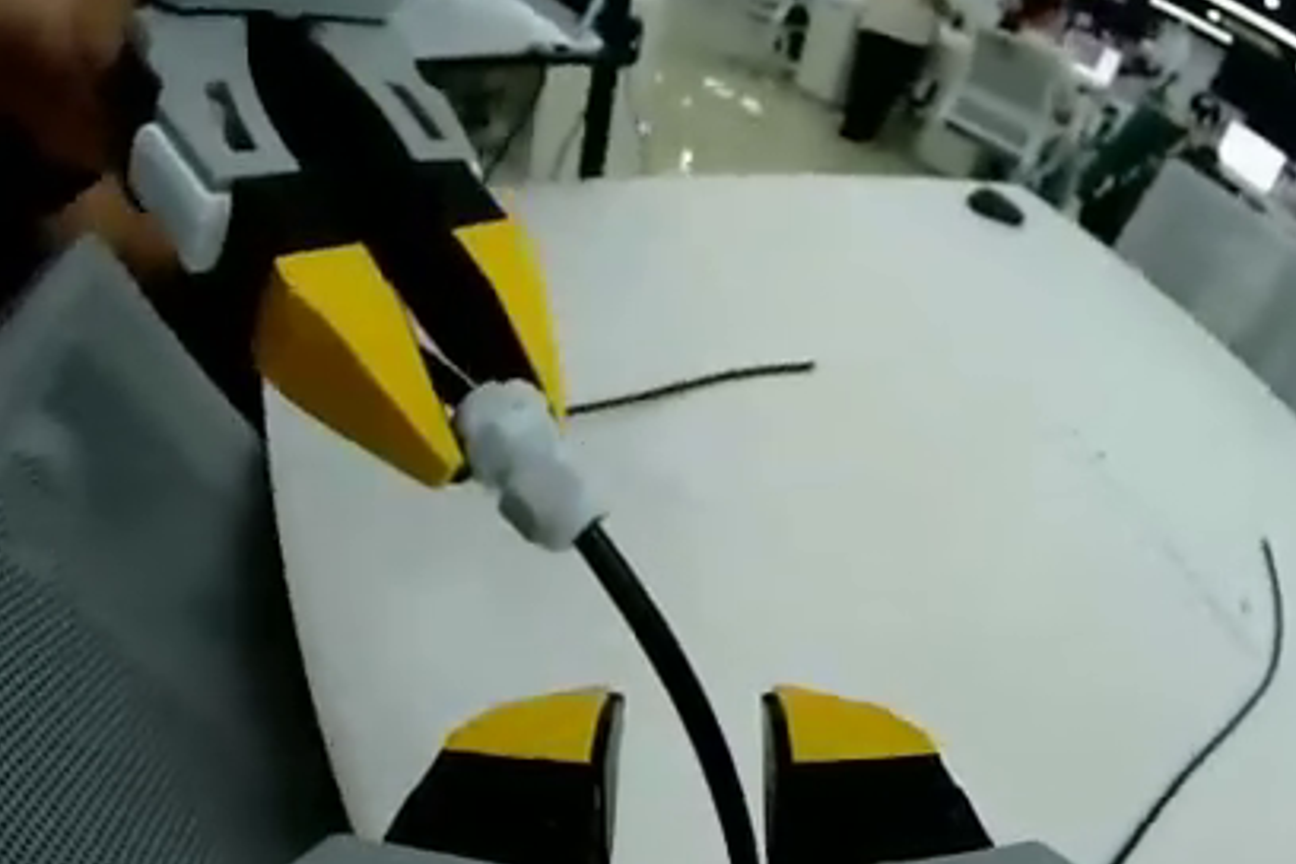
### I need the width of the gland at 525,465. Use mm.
17 millimeters.

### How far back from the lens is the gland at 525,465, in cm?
11.8 centimeters.

